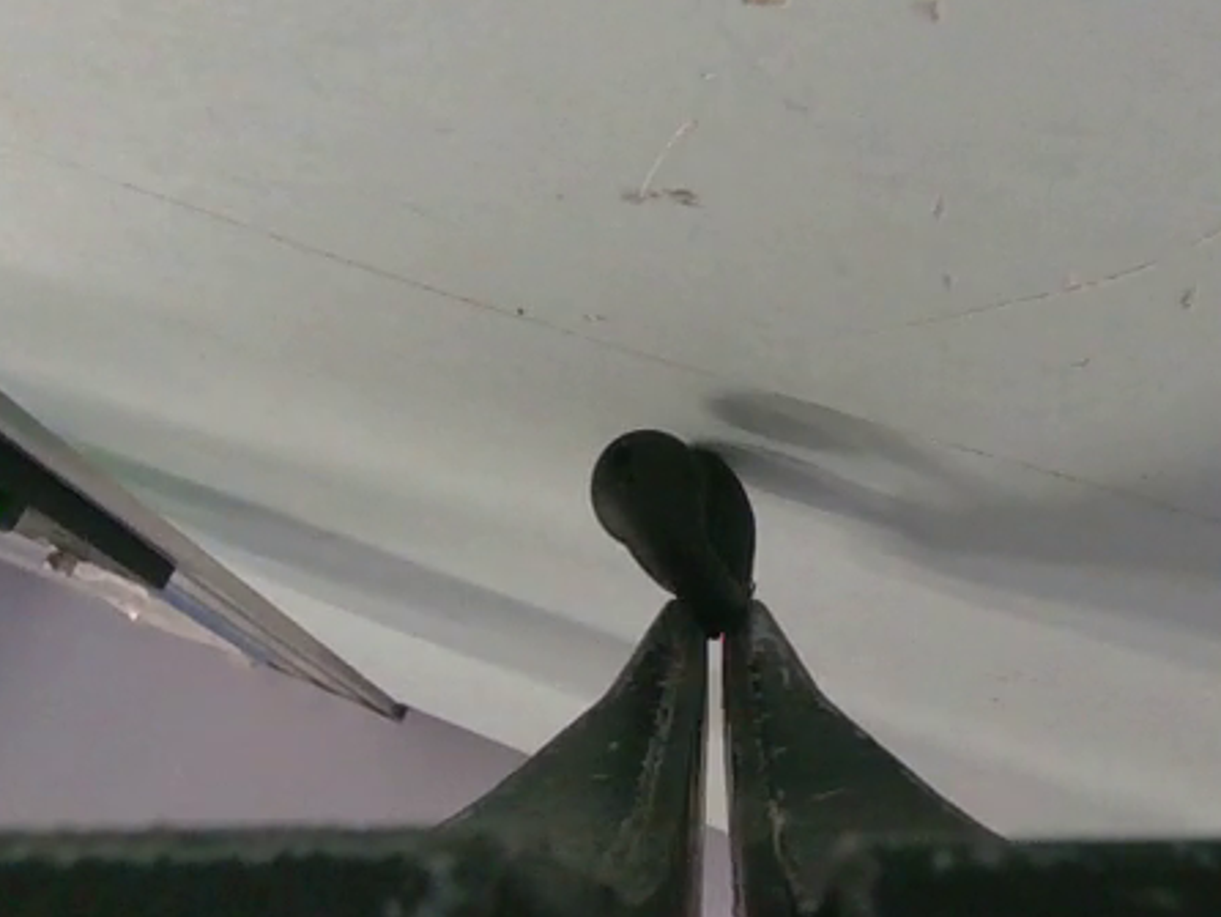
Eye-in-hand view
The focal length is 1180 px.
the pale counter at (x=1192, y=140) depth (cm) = 7
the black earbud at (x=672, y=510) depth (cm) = 13
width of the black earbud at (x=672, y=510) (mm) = 24
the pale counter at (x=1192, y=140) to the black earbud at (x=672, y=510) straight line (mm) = 75
